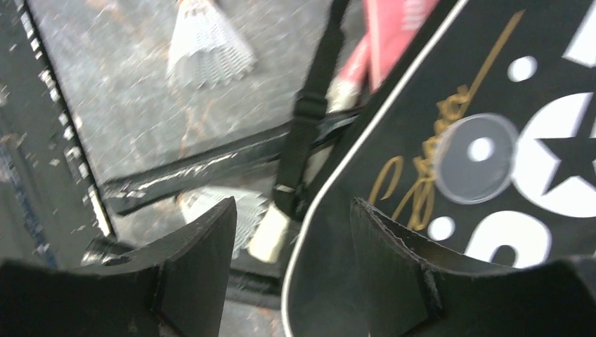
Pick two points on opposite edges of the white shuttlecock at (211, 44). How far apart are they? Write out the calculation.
Actual size ≈ 5.4 cm
Endpoints: (171, 44), (247, 44)
Size in the image = 247 - 171 = 76 px
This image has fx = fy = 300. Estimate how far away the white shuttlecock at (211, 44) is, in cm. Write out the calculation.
Depth = focal length × actual size / size in the image = 300 × 5.4 / 76 = 21.3 cm
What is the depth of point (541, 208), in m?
0.236
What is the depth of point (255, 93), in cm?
25.7
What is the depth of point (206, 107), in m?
0.258
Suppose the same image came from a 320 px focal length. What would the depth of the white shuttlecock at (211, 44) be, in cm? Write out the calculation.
Depth = focal length × actual size / size in the image = 320 × 5.4 / 76 = 22.7 cm
